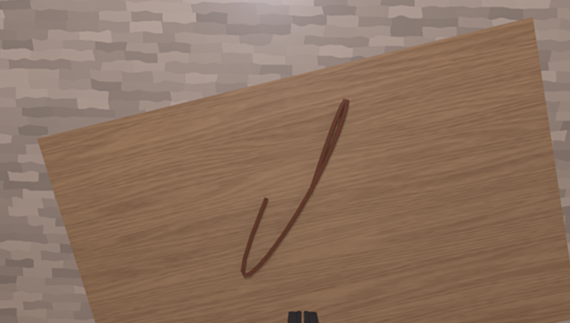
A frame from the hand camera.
1. Is the surface at (x=300, y=127) less than 80cm from the camera?
a: No b: Yes
b
2. how far is the surface at (x=350, y=240) from the surface at (x=415, y=68) in real life
a: 8.8cm b: 14.0cm c: 35.9cm d: 22.4cm
d
3. Say the depth of the surface at (x=128, y=9).
a: 82.9cm b: 38.8cm
b
4. Please report the distance between the lens and the surface at (x=415, y=68).
a: 38.7cm b: 20.2cm
a
5. Is the surface at (x=129, y=189) less than 30cm out from the lens?
a: No b: Yes
a
6. How far does the camera sit from the surface at (x=277, y=94)?
a: 39.6cm b: 22.9cm c: 13.2cm d: 68.4cm
a
7. Let me know the depth of the surface at (x=350, y=240).
a: 25.9cm b: 41.7cm
b
8. Compute the depth of the surface at (x=324, y=184) in camera coordinates.
a: 26.9cm b: 17.7cm c: 40.9cm
c
